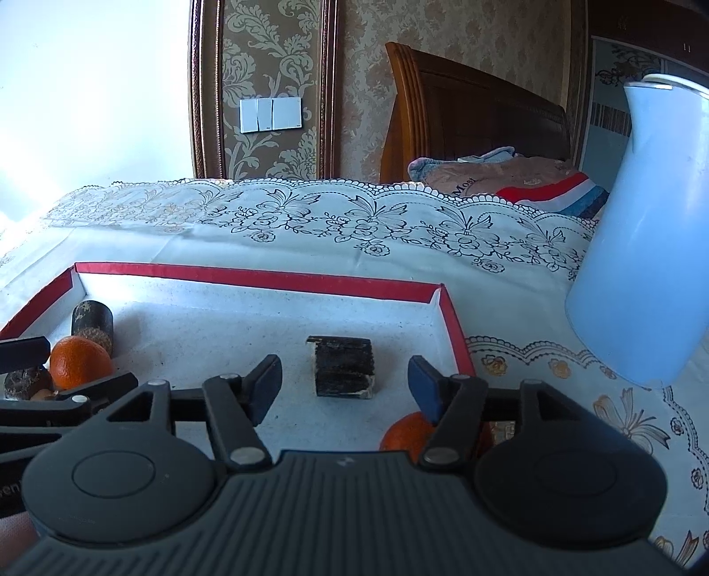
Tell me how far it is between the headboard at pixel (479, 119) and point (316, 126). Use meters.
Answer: Roughly 0.742 meters.
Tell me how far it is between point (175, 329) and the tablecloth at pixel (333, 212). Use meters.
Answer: Roughly 0.259 meters.
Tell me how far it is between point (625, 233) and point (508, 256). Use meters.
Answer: Roughly 0.162 meters.
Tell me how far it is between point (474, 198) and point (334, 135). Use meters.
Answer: Roughly 0.604 meters.
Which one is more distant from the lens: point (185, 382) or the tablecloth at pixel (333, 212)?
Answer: The tablecloth at pixel (333, 212).
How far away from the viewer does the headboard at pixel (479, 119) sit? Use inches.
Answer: Roughly 46.2 inches.
